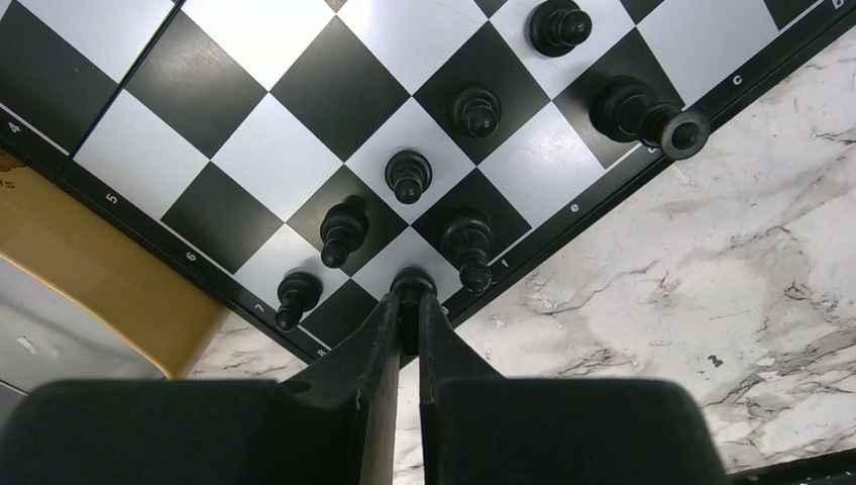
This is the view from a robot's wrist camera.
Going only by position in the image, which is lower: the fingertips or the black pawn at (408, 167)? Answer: The fingertips are lower in the image.
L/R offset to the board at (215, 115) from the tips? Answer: Roughly 62 millimetres to the left for the board at (215, 115).
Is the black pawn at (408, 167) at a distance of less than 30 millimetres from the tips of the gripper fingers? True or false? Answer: false
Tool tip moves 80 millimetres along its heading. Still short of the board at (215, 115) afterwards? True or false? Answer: false
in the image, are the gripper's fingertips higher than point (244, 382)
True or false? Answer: True.
